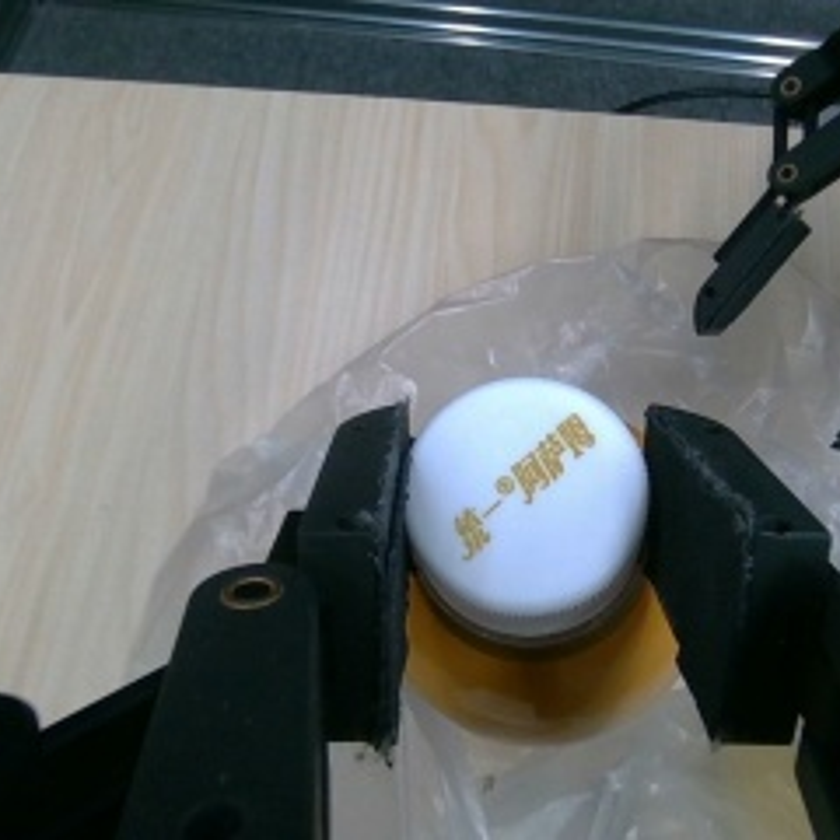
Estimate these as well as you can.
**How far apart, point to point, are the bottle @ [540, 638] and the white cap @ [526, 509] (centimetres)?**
1.7 centimeters

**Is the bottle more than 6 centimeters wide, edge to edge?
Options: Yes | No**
No

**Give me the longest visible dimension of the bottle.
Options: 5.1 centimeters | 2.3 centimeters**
5.1 centimeters

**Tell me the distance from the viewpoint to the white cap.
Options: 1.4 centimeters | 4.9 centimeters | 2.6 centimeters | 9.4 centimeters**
9.4 centimeters

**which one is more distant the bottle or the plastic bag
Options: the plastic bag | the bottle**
the plastic bag

